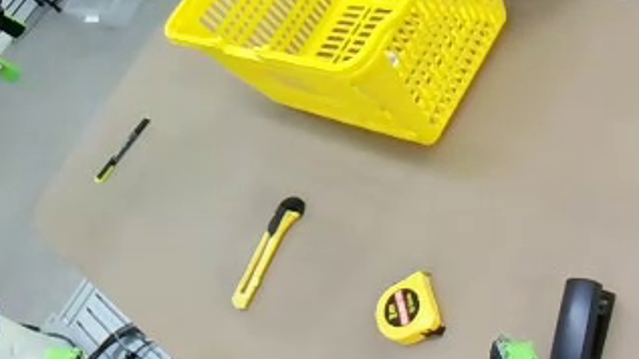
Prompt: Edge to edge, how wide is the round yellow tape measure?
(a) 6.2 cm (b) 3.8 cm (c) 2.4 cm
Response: (a) 6.2 cm

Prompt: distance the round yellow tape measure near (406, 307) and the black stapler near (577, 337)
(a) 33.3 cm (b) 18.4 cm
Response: (b) 18.4 cm

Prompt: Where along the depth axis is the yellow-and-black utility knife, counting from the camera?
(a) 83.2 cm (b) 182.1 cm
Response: (a) 83.2 cm

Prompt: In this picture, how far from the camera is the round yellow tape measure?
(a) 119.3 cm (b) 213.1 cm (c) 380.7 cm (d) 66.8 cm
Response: (d) 66.8 cm

